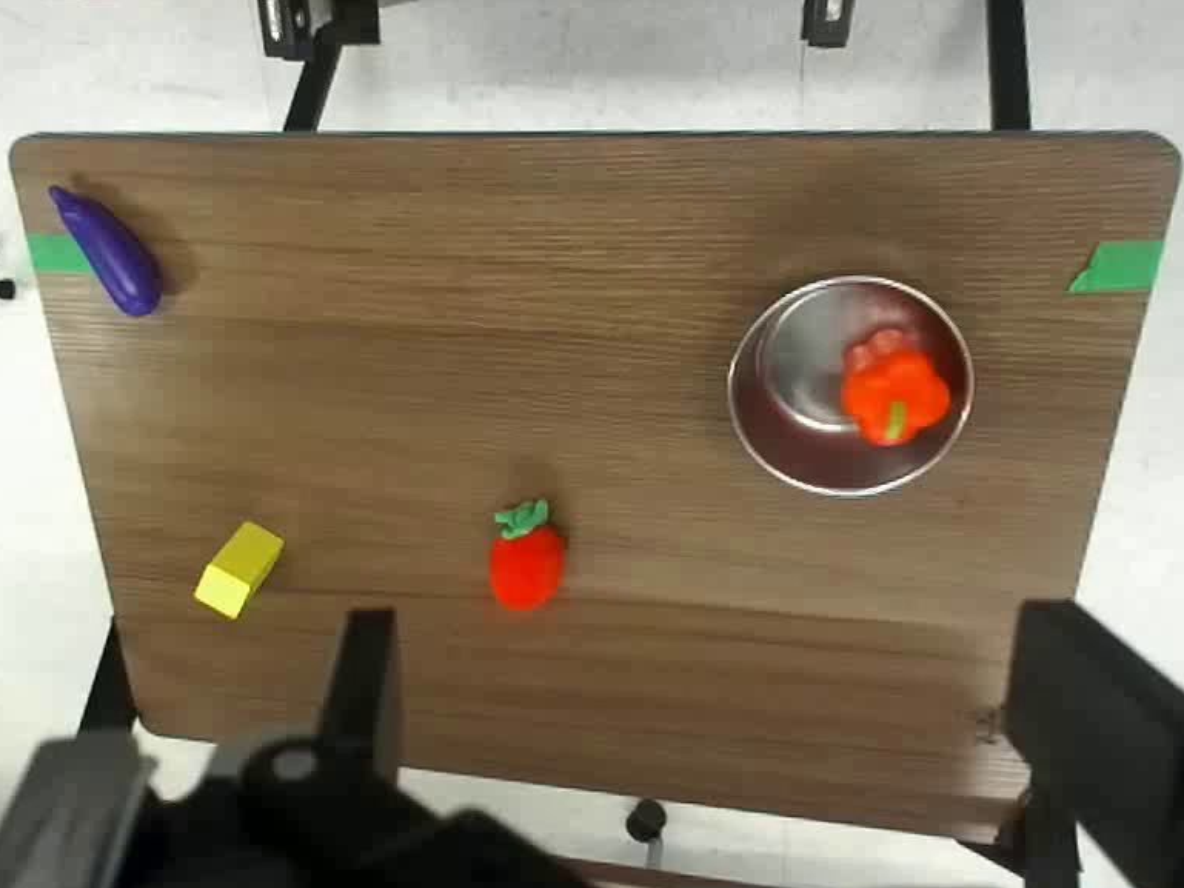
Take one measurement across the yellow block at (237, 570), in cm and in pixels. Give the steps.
Real span ≈ 6.5 cm
Endpoints: (209, 608), (268, 529)
Span in pixels = sqrt((268 - 209)^2 + (608 - 529)^2) = 99 px
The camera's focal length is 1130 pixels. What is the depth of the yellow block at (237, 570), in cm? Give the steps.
Distance = focal length * real span / span in pixels = 1130 * 6.5 / 99 = 74.2 cm
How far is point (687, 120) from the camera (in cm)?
121.7
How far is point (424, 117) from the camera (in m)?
1.28
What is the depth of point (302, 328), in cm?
68.2
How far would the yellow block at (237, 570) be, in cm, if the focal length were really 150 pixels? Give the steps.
Distance = focal length * real span / span in pixels = 150 * 6.5 / 99 = 9.8 cm
